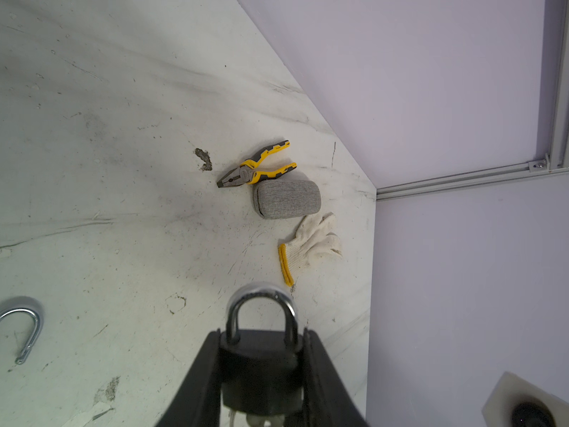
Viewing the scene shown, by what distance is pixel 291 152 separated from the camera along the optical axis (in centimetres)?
46.1

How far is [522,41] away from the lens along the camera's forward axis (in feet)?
1.354

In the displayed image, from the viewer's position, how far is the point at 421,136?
0.614 metres

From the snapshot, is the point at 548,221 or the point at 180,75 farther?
the point at 548,221

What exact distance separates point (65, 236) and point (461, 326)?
76.4 cm

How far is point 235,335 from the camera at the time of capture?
88 millimetres

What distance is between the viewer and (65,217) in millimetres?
193

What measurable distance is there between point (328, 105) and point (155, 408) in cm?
58.8

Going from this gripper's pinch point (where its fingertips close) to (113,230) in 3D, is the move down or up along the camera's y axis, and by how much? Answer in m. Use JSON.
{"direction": "up", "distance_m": 0.034}

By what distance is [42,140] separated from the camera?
0.186 metres

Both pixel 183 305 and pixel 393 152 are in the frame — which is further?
pixel 393 152

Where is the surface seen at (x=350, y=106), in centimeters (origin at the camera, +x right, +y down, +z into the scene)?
(14.8, -23.1, 56.8)

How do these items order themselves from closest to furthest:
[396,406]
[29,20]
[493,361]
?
1. [29,20]
2. [493,361]
3. [396,406]

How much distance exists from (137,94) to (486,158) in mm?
770

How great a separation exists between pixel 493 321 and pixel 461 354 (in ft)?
0.320

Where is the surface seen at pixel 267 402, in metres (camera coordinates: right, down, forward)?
(-0.006, 0.059, 0.080)

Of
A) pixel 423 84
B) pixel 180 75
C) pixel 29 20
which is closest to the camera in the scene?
pixel 29 20

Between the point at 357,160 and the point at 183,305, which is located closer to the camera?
the point at 183,305

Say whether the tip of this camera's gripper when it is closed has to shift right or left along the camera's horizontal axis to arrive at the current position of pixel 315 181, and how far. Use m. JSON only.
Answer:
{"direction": "right", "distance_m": 0.072}

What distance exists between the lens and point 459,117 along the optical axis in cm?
55.1

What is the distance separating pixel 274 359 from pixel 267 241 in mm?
309

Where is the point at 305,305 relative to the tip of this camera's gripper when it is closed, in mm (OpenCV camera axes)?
(45, 109, 356)

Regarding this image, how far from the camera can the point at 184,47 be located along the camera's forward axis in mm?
302

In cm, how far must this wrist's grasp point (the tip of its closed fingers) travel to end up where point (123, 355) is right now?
20.5

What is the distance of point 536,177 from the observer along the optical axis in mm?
627

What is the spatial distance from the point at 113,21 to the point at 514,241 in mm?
841

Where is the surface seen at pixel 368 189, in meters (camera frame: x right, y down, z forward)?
(0.251, -0.067, 0.754)
